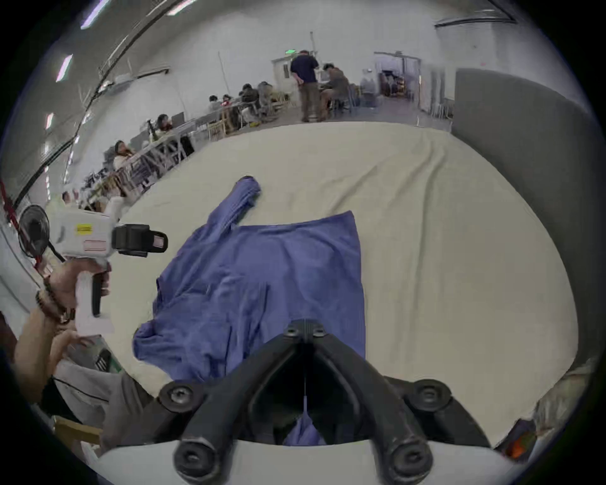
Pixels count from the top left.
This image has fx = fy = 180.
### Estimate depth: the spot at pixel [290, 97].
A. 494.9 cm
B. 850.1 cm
A. 494.9 cm

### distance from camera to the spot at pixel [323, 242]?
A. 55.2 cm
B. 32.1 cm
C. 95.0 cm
B. 32.1 cm

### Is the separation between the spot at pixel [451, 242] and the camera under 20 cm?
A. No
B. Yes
A. No

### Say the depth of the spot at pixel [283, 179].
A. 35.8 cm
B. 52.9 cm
B. 52.9 cm

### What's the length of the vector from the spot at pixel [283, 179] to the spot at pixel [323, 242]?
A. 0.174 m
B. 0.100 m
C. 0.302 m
C. 0.302 m

